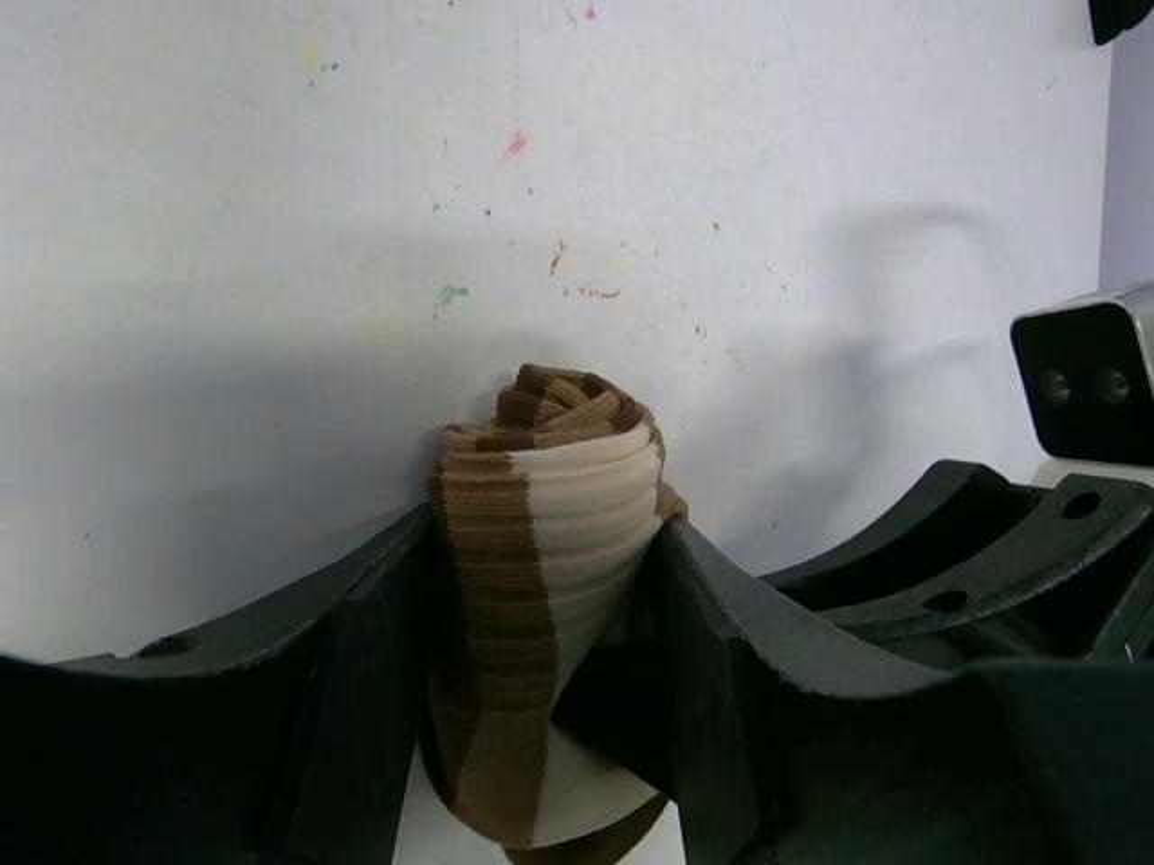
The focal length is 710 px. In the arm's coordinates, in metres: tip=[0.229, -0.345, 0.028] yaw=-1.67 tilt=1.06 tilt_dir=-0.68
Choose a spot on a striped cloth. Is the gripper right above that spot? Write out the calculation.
Striped cloth: pixel (550, 496)
Where the gripper would land: (546, 520)
Offset right in the picture ≈ -0.015 m
Offset up in the picture ≈ 0.009 m
Picture right, in the arm's axes = (cos(yaw), sin(yaw)) = (cos(-1.67), sin(-1.67)) = (-0.099, -0.995)
Picture up, in the arm's axes = (-sin(yaw), cos(yaw)) = (0.995, -0.099)
Move = offset right × picture right + offset up × picture up = -0.015 × (-0.099, -0.995) + 0.009 × (0.995, -0.099) = (0.010, 0.014) m
Target = tip + move = (0.229, -0.345) + (0.010, 0.014) = (0.239, -0.331) m
Length of the move = √(0.010² + 0.014²) = 0.017 m
Lined up (within 0.02 m)? 0.017 < 0.02, so yes
